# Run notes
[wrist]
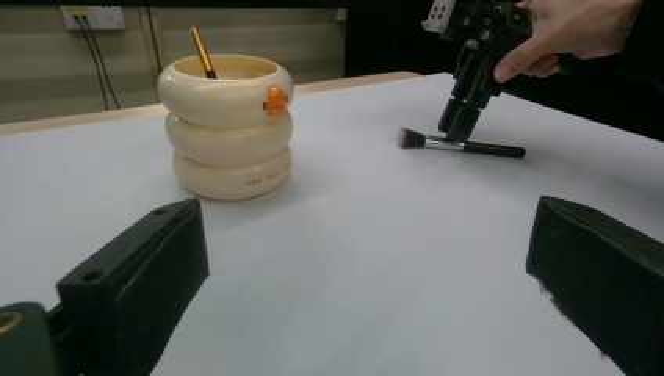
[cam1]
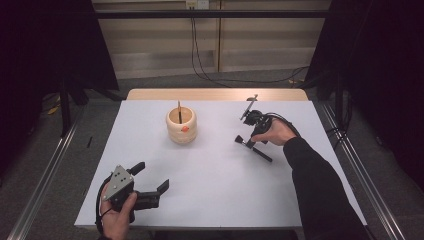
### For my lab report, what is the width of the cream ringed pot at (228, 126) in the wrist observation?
Somewhere near 0.096 m.

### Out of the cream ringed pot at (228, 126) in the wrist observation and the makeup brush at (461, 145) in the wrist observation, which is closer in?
The cream ringed pot is nearer the lens.

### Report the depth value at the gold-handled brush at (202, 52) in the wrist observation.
Its depth is about 0.282 m.

